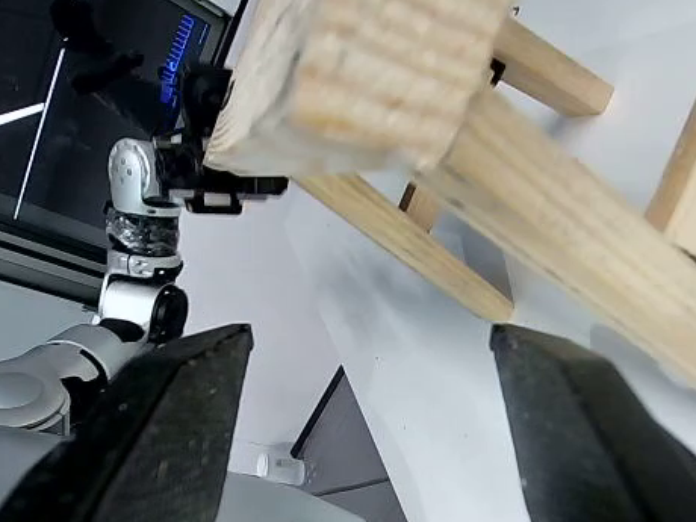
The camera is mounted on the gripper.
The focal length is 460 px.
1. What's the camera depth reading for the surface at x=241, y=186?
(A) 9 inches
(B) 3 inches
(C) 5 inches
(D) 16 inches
D
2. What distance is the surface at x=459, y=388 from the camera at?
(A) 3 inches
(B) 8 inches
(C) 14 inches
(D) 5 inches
C
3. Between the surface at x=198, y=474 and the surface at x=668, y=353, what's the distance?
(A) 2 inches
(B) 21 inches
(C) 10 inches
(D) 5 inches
D
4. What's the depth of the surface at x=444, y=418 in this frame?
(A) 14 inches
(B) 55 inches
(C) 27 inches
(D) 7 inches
A
